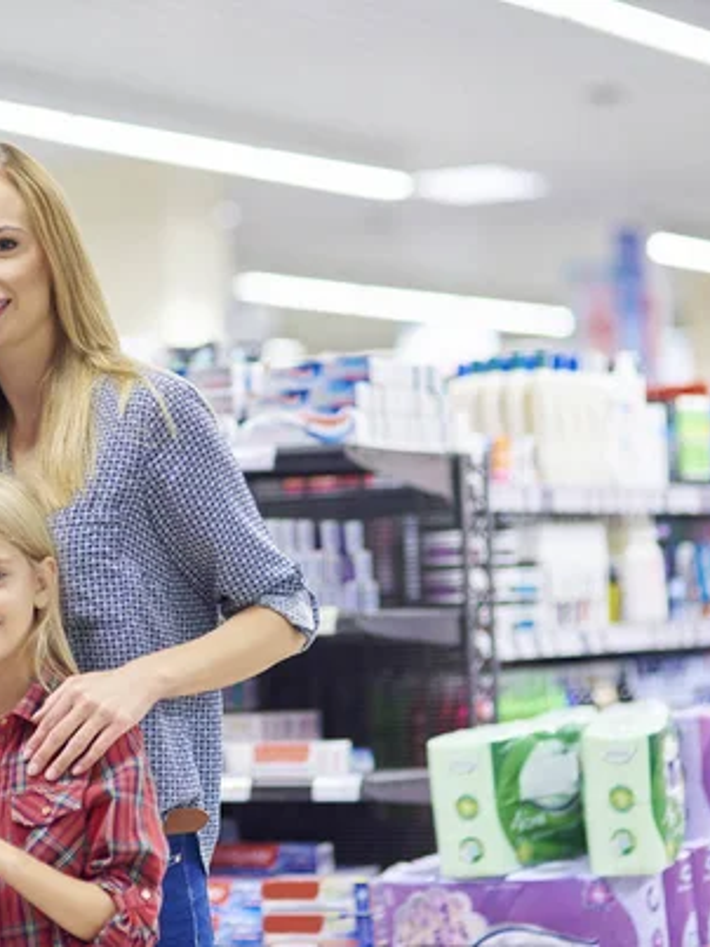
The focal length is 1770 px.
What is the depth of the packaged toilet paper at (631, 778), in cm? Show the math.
Endpoints: (629, 703), (641, 876)
Actual size ≈ 31.4 cm
Size in pixels = √((641 - 629)² + (876 - 703)²) = 173 px
Depth = focal length · actual size / size in pixels = 1770 · 31.4 / 173 = 321.3 cm
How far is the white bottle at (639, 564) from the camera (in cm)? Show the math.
Endpoints: (638, 518), (646, 622)
Actual size ≈ 33.2 cm
Size in pixels = √((646 - 638)² + (622 - 518)²) = 104 px
Depth = focal length · actual size / size in pixels = 1770 · 33.2 / 104 = 565.0 cm
